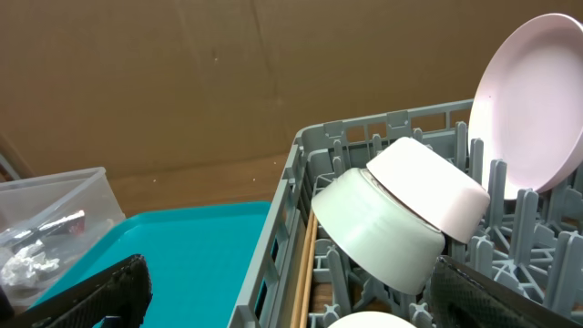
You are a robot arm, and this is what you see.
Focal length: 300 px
Measured against the claw, the grey rack at x=523, y=250 lies right.
Horizontally, the white bowl at x=387, y=240 is offset from the gripper to the right.
Ignoring sideways offset, the grey rack at x=523, y=250 is ahead of the fingertips along the tool axis by 12.8cm.
